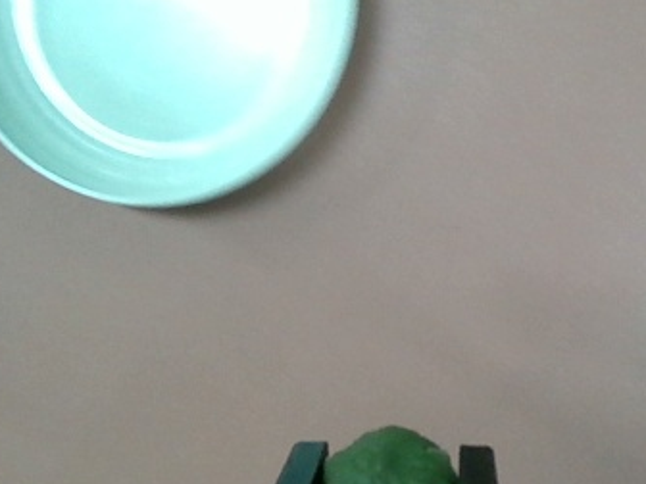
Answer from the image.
the spot at (52, 390) z-depth (millimeters): 416
3D distance between the spot at (52, 390) and the spot at (31, 381) (millimeters): 13
the spot at (31, 381) distance to camera (millimeters): 419
